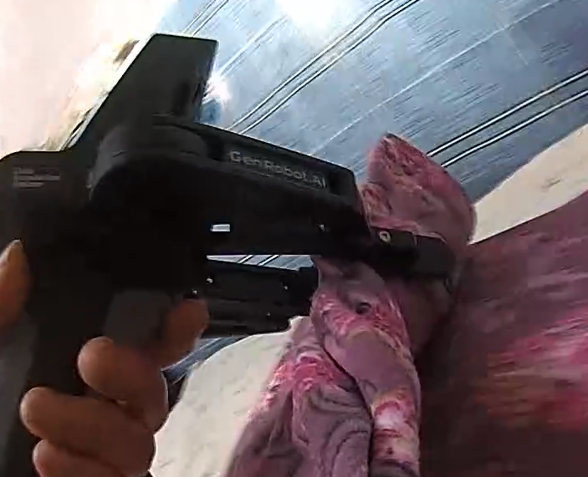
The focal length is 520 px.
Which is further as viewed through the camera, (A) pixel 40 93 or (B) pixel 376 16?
(A) pixel 40 93

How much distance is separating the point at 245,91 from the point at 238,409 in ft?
1.170

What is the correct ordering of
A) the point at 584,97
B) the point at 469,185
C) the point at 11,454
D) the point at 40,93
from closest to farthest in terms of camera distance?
the point at 11,454
the point at 584,97
the point at 469,185
the point at 40,93

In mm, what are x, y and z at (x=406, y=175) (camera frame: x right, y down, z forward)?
(48, -28, 221)

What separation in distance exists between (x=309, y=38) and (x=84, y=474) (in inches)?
19.14

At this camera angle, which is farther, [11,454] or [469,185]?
[469,185]

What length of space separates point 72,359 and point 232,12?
1.698ft

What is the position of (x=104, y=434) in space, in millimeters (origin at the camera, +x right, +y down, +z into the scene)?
(-63, 60, 148)

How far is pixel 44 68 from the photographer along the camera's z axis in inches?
41.20

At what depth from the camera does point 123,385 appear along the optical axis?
0.154 m

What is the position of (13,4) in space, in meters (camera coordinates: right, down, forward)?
(-0.663, -0.566, 0.986)

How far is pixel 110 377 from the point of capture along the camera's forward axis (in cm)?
15.2

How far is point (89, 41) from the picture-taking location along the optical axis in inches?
38.49

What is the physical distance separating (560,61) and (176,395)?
25.59 inches

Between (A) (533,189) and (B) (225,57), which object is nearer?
(A) (533,189)

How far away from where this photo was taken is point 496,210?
16.59 inches

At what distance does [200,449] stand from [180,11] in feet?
1.765

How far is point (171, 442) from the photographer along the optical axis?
59.5 cm

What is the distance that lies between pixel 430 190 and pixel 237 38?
434mm

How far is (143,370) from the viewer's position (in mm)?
161

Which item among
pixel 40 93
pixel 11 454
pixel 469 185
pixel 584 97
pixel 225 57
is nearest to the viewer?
pixel 11 454

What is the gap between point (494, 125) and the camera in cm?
44.7

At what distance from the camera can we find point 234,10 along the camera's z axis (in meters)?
0.570
